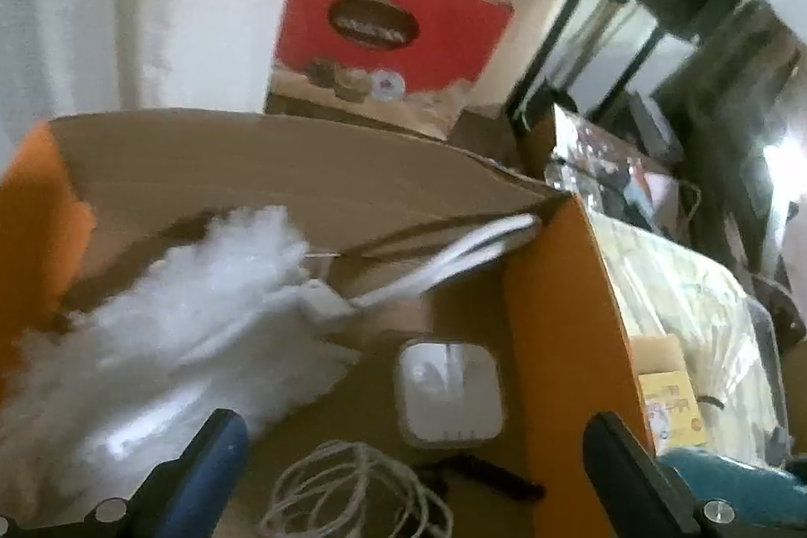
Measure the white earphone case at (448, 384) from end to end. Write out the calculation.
Real size ~ 5.7 cm
Opposite edges: (447, 342), (450, 442)
Size in pixels = sqrt((450 - 447)**2 + (442 - 342)**2) = 100 px
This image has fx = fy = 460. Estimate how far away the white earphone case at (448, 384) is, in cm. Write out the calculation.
Distance = focal length * real size / size in pixels = 460 * 5.7 / 100 = 26.2 cm
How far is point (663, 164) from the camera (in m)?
0.887
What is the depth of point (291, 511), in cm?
19.7
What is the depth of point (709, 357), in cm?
32.5
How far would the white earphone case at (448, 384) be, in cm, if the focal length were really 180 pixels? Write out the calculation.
Distance = focal length * real size / size in pixels = 180 * 5.7 / 100 = 10.3 cm
